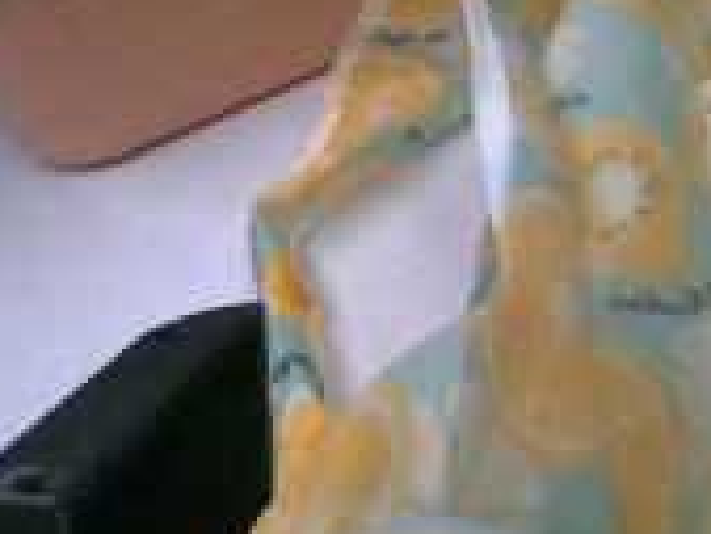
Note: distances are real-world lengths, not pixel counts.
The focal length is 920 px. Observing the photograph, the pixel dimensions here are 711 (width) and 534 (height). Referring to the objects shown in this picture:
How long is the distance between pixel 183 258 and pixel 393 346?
3.28 inches

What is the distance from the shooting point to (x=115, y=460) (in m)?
0.071

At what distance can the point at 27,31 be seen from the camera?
29.6 cm

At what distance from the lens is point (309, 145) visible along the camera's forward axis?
31.3 cm

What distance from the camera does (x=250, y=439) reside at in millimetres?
92

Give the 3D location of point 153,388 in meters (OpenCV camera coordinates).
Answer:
(-0.016, 0.010, 0.080)

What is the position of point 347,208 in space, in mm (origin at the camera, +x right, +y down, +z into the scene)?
(-1, -18, 283)

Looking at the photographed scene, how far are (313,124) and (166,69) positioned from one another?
0.051 m

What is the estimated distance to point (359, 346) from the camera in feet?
0.808

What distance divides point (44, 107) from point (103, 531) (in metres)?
0.269

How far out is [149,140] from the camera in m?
0.339

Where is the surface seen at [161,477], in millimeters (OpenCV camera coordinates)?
(-15, 17, 77)

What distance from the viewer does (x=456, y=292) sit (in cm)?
25.2

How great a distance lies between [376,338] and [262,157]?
0.338 feet

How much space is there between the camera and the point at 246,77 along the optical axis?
33.9 centimetres

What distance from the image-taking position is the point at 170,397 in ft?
0.257
